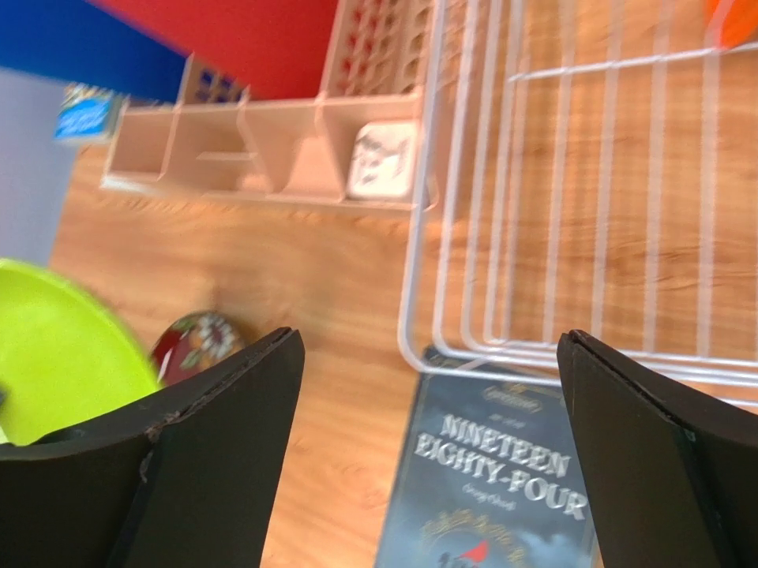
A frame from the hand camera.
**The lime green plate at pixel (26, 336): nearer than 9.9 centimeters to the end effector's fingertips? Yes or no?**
No

